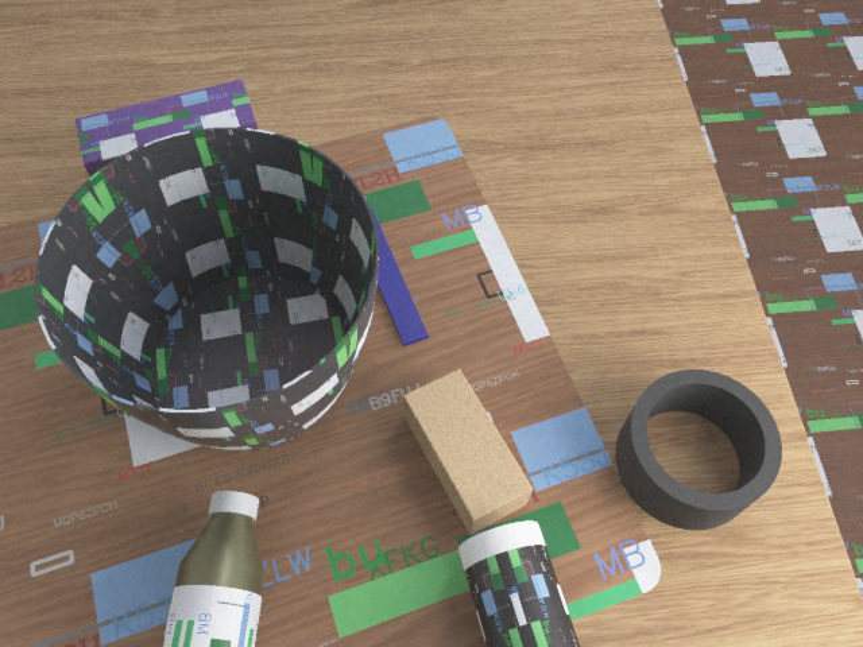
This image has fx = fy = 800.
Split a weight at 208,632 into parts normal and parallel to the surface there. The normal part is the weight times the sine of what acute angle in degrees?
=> 79
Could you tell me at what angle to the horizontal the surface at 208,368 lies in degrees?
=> 0
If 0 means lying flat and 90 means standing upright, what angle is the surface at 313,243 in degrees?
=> 76
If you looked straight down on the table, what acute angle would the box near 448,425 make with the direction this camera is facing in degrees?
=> 29
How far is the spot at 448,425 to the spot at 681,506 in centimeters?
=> 16
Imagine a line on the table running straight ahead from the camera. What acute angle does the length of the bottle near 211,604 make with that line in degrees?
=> 2
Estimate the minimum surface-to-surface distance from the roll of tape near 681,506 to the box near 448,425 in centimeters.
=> 7
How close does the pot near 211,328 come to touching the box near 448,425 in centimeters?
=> 4
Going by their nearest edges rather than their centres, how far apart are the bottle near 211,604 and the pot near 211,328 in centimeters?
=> 3
